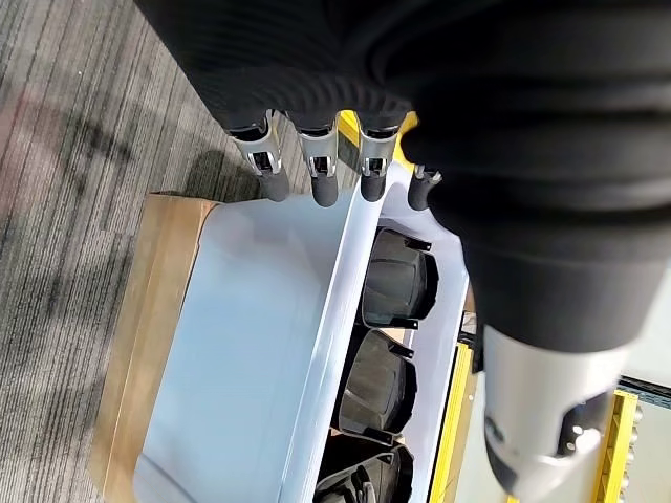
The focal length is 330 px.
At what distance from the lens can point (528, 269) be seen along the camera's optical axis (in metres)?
0.06

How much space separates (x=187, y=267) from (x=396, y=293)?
27.6 centimetres

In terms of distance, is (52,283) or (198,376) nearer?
(198,376)

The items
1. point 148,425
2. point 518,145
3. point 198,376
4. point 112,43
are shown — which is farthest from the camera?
point 112,43

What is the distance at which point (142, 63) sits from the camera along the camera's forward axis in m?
0.48

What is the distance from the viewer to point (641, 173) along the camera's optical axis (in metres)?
0.05

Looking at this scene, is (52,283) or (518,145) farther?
(52,283)

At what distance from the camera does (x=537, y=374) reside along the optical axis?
62 millimetres

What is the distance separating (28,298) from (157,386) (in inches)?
8.00

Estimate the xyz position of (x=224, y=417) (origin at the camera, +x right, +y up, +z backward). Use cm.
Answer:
(-11.3, -14.2, -31.5)

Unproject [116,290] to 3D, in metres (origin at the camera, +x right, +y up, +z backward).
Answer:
(-0.338, -0.031, -0.492)

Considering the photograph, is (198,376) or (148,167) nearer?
(198,376)

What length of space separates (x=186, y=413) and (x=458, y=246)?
445 mm

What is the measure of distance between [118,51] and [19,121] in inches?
6.30

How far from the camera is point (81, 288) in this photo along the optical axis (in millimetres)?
458

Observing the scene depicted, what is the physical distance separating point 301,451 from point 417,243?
0.30 meters

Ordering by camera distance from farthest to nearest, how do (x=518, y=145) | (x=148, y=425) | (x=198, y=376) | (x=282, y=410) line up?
(x=148, y=425)
(x=198, y=376)
(x=282, y=410)
(x=518, y=145)

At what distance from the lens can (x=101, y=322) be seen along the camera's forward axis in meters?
0.48

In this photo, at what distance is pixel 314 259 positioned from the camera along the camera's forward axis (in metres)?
0.28

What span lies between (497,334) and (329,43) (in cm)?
6.5

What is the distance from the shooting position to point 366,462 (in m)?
0.41

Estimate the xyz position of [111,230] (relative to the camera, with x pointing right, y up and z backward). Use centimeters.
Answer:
(-33.4, 5.8, -47.6)

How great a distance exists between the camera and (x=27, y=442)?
0.43 m
